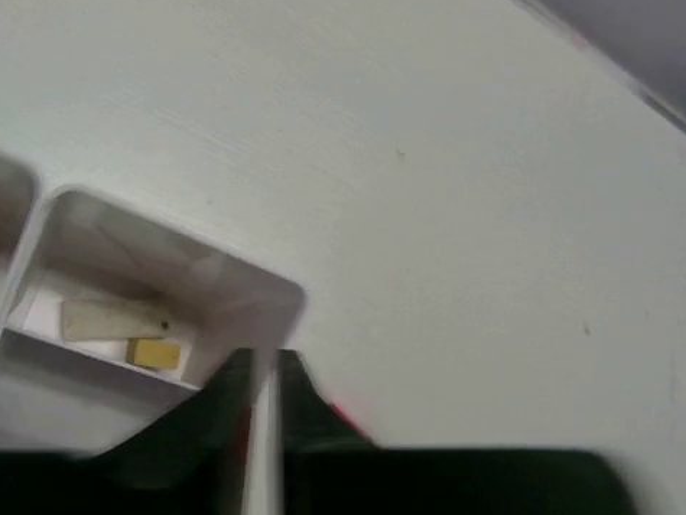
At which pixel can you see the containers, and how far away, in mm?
(267, 299), 226 mm

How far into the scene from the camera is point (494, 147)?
0.445m

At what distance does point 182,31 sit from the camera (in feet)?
1.128

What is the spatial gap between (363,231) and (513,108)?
0.172 m

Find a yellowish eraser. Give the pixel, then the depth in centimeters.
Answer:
(155, 355), 29.4 centimeters

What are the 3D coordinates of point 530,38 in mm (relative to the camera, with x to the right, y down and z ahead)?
(148, -174, 480)

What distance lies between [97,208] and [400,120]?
26.7 cm

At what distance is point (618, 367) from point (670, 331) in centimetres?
7.2

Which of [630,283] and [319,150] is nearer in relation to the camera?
[319,150]

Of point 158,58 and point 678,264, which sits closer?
point 158,58

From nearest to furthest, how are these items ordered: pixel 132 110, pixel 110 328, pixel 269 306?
1. pixel 269 306
2. pixel 110 328
3. pixel 132 110

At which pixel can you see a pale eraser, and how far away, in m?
(114, 320), 0.292 m

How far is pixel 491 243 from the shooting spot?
0.430 meters

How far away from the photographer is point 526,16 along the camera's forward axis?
0.481 metres

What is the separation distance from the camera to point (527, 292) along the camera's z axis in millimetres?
439

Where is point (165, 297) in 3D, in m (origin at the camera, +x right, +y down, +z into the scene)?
(-0.098, 0.022, 0.304)

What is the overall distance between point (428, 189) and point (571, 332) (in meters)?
0.163

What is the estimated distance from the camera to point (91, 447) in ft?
0.917

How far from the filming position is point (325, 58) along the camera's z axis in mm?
388

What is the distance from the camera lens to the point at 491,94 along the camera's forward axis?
45.2 cm
